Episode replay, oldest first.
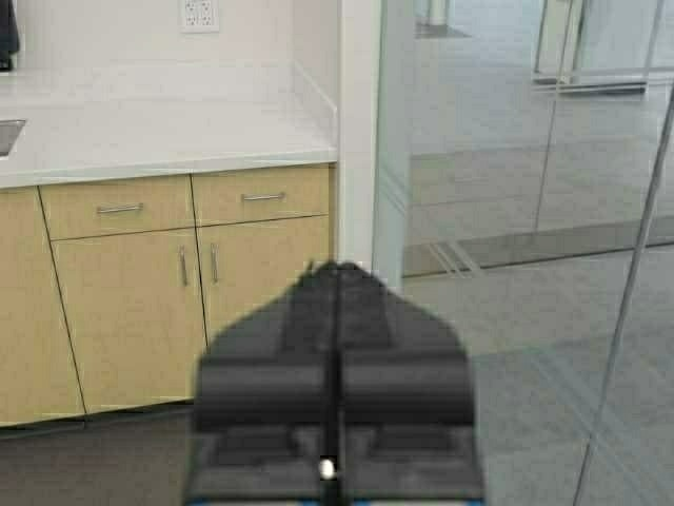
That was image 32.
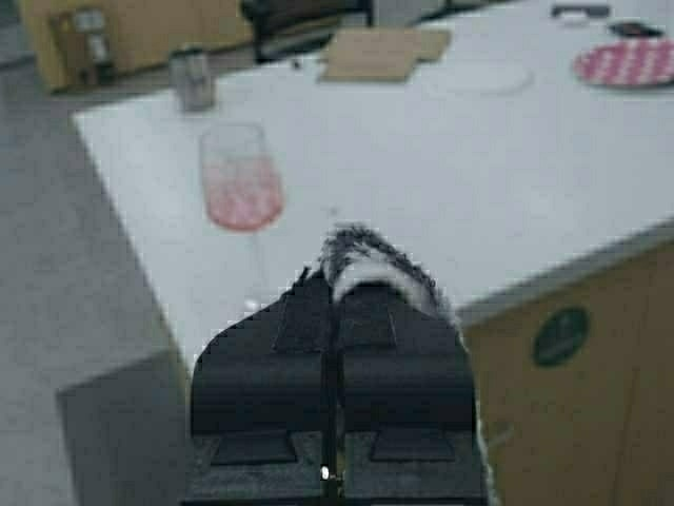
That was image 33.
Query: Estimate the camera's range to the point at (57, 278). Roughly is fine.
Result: Maybe 2.3m.
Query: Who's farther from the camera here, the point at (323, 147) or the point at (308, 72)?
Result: I'd go with the point at (308, 72).
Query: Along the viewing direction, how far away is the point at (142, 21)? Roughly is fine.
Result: The point at (142, 21) sits about 4.0m away.
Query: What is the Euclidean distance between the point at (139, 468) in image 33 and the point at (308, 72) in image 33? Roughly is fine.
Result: About 1.0m.
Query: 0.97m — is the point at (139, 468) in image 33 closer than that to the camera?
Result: No
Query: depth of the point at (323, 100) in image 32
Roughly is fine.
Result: Roughly 1.6m.
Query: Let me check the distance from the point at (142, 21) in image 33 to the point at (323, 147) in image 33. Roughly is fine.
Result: I get 3.4m.
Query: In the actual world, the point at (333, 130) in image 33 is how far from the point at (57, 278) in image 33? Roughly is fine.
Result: Estimated: 1.6m.
